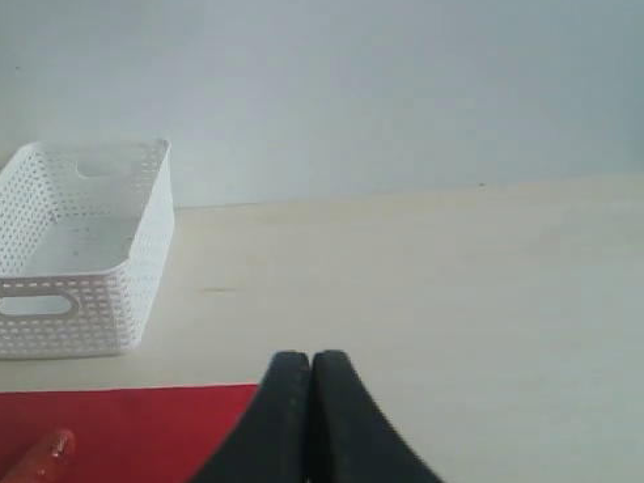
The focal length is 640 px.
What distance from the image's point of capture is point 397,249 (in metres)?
0.62

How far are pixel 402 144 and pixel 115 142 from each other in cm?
29.0

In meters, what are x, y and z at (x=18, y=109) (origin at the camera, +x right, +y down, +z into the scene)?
(-0.289, -0.126, 0.609)

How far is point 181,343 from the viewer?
20.51 inches

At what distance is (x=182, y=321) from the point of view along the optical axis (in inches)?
21.35

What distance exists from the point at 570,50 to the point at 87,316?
1.626 ft

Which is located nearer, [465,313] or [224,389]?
[224,389]

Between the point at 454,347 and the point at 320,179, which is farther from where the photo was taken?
the point at 320,179

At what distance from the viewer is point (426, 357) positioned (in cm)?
50.3

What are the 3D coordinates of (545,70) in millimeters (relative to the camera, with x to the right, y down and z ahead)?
(216, -167, 630)

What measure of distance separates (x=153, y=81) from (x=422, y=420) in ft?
1.27

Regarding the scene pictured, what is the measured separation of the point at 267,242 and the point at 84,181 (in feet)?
0.62

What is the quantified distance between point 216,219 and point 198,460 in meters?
0.29

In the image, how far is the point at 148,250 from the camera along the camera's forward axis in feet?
1.78

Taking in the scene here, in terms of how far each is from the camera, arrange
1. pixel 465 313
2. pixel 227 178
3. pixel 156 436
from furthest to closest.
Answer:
pixel 227 178 > pixel 465 313 > pixel 156 436

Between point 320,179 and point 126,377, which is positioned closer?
point 126,377

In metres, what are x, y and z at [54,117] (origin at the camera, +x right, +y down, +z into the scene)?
(-0.258, -0.120, 0.616)

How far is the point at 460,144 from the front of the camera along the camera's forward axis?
673mm

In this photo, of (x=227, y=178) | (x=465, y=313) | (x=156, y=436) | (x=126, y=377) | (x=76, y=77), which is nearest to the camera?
(x=156, y=436)

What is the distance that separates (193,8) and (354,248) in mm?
263

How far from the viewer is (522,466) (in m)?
0.43

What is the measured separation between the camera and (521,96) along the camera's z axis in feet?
2.12

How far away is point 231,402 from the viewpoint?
45.6cm
